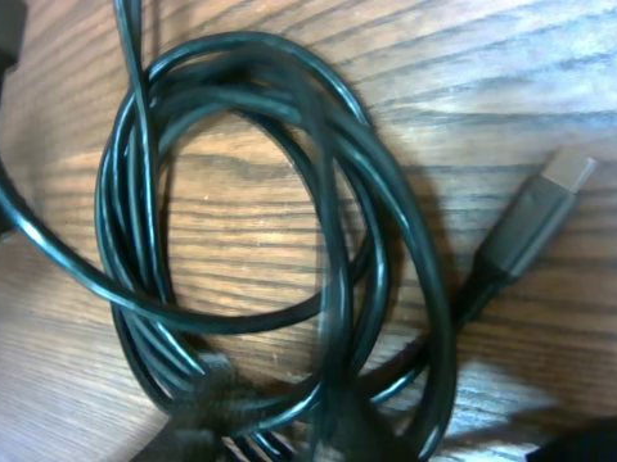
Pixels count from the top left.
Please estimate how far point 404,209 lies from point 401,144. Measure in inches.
0.7 inches.
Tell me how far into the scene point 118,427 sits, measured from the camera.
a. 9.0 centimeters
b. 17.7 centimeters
b.
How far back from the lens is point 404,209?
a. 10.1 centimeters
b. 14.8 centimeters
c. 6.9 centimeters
a.
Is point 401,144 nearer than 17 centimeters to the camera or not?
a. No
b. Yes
b.
